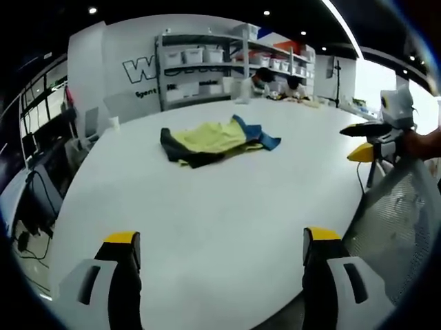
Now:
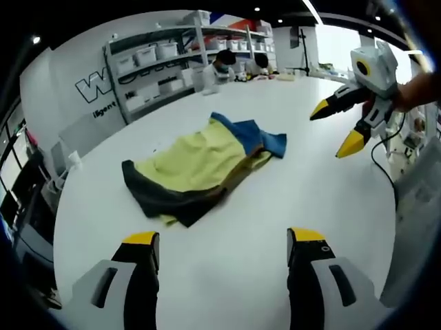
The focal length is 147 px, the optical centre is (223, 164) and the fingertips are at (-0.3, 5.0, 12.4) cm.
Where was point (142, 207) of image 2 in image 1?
[168, 155]
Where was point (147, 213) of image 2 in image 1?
[170, 159]
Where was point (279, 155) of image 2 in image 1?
[269, 148]
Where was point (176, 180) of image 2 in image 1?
[195, 145]
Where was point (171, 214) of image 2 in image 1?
[186, 160]
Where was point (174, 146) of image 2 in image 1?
[200, 127]
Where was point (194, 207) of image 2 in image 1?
[201, 158]
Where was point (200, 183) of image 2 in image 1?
[209, 149]
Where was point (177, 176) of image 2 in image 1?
[196, 144]
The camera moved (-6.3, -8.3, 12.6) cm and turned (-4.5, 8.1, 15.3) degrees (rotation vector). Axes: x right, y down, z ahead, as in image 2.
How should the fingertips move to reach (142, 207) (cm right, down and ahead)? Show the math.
Same point in image 1: (168, 155)
Lens distortion: too large to triangulate
Depth ~ 21.6 cm
Right of the camera ~ -13.9 cm
Down from the camera ~ 7.3 cm
From the fingertips = (right, down, depth) - fingertips = (-13.9, 7.3, 21.6) - (-0.3, 5.0, 12.4) = (-13.6, 2.3, 9.2) cm
Is that point where the fingertips would close? no
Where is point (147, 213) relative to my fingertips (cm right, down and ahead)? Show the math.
Same point in image 1: (170, 159)
Lens distortion: too large to triangulate
Depth ~ 21.2 cm
Right of the camera ~ -12.8 cm
Down from the camera ~ 8.2 cm
From the fingertips = (right, down, depth) - fingertips = (-12.8, 8.2, 21.2) - (-0.3, 5.0, 12.4) = (-12.5, 3.2, 8.8) cm
Is that point where the fingertips would close? no
